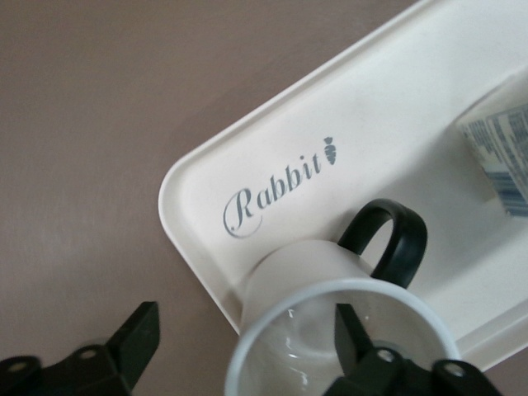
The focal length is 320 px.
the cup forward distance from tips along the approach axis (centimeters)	4
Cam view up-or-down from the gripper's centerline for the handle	up
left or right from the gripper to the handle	right
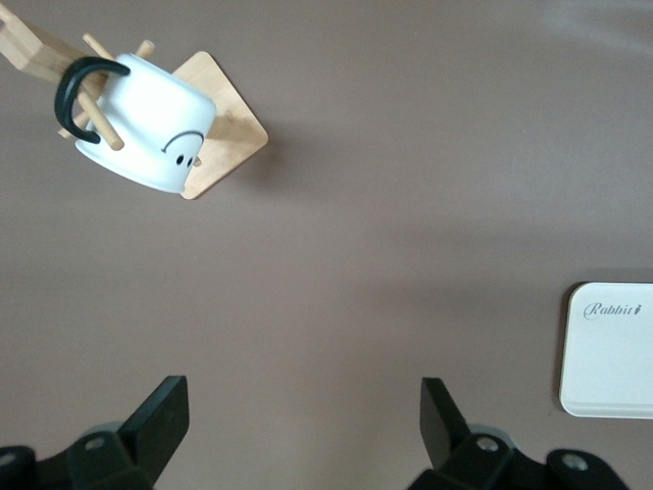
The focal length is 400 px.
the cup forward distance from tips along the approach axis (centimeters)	15
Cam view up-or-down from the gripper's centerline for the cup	up
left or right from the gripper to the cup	left
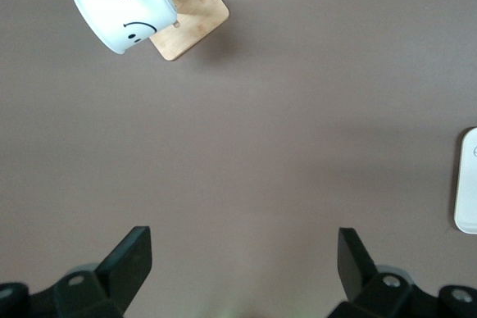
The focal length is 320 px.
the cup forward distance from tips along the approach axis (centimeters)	20
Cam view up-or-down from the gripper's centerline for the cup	up
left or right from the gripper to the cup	left
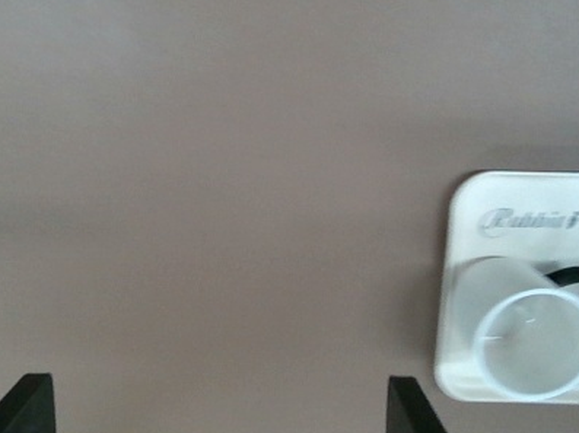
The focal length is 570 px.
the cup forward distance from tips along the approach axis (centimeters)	34
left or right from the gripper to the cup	right
